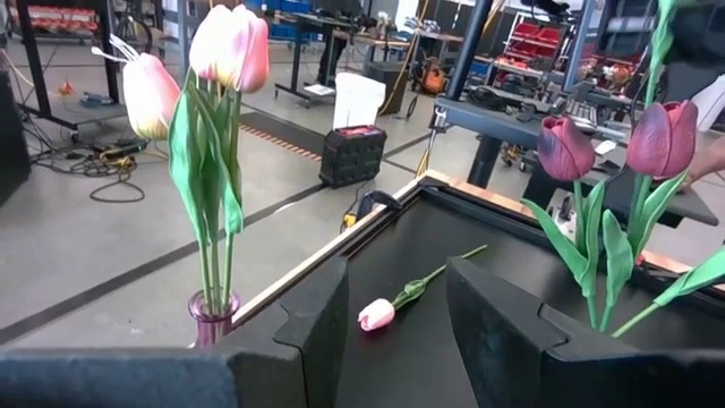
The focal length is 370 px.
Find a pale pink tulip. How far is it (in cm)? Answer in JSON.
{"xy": [376, 316], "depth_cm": 44.5}
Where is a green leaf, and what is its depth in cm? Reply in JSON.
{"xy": [620, 260], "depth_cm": 26.3}
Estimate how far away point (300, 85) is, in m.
4.694
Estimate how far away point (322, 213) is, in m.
2.325
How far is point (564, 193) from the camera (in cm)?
106.5
